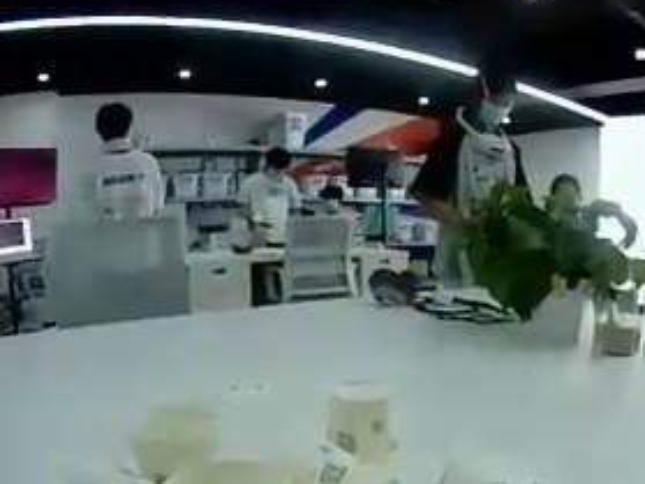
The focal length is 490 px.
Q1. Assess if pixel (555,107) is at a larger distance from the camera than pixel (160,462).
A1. yes

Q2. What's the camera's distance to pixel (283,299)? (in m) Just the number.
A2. 3.25

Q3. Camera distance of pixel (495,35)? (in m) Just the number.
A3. 4.53

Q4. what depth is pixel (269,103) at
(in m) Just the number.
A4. 6.14

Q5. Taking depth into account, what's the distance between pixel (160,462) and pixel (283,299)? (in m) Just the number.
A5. 2.96

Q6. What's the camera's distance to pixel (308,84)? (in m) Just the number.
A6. 6.12

